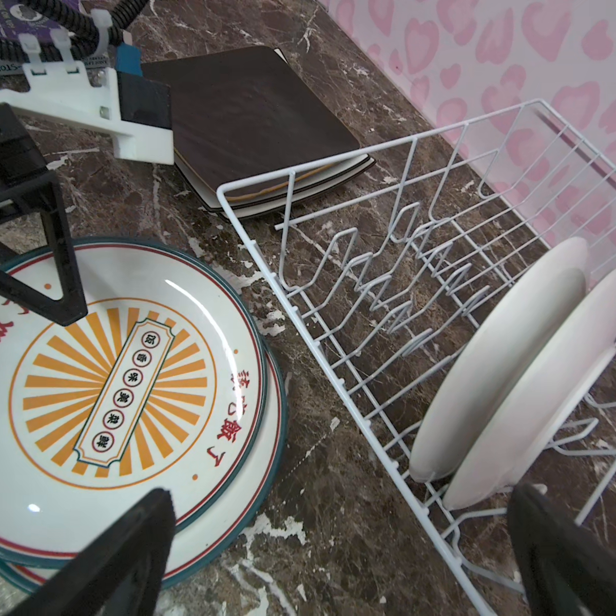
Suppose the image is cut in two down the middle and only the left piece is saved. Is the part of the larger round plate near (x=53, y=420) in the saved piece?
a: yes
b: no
a
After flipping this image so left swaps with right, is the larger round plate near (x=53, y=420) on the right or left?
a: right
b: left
a
